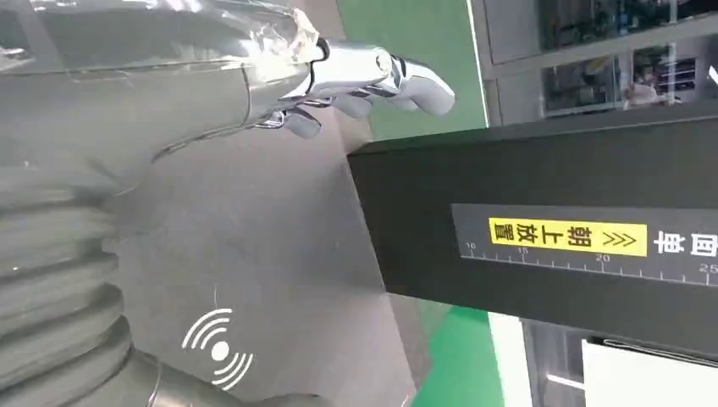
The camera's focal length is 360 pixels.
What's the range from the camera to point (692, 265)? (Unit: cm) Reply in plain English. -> Around 19.4 cm.
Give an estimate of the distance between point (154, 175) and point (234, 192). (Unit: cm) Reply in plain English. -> I'd say 4.9 cm.
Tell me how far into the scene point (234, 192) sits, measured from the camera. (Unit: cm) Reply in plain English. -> Maybe 23.1 cm.
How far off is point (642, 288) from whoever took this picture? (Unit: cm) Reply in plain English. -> Close to 21.4 cm.
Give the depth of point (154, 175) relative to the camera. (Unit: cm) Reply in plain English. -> 19.2 cm or so.
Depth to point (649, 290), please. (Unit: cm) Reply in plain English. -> Close to 21.2 cm.
